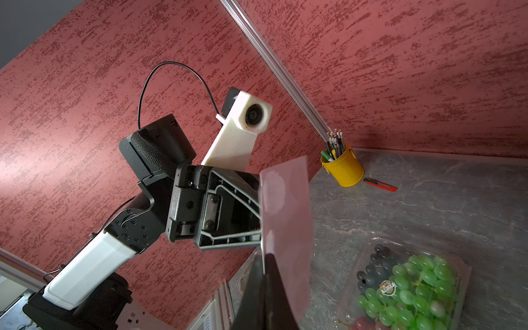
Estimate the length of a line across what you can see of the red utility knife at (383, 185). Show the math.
Actual span: about 9.5 cm
Edge pixels: (364, 178), (395, 190)
Span in pixels = sqrt((395 - 364)^2 + (190 - 178)^2) = 33 px
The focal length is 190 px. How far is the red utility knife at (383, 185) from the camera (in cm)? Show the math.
Distance from the camera = focal length * actual span / span in pixels = 190 * 9.5 / 33 = 54.7 cm
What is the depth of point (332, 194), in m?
0.67
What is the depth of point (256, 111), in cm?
18.8
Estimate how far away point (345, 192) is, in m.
0.63
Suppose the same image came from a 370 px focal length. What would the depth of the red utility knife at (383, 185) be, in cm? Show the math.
Distance from the camera = focal length * actual span / span in pixels = 370 * 9.5 / 33 = 106.5 cm
